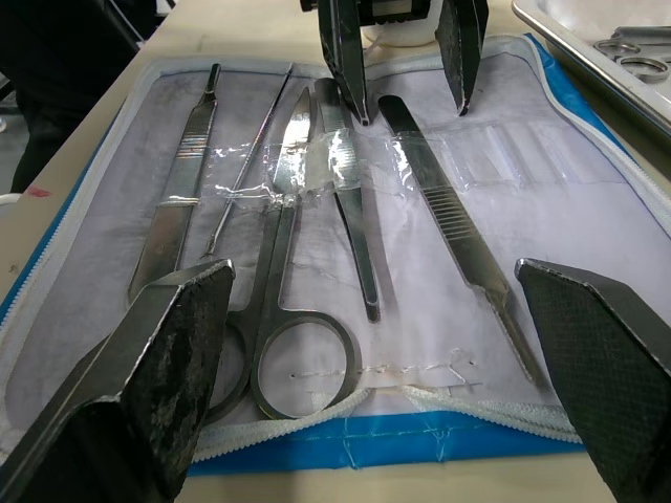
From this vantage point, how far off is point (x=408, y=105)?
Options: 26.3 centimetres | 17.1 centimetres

17.1 centimetres

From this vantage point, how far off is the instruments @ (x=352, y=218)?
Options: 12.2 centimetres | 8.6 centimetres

12.2 centimetres

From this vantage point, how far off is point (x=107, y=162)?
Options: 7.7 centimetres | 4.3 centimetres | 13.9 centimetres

13.9 centimetres

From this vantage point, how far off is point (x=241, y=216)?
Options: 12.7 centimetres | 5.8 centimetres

12.7 centimetres

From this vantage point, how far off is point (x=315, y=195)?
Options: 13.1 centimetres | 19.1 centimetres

13.1 centimetres

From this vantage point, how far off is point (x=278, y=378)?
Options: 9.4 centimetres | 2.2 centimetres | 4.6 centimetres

9.4 centimetres

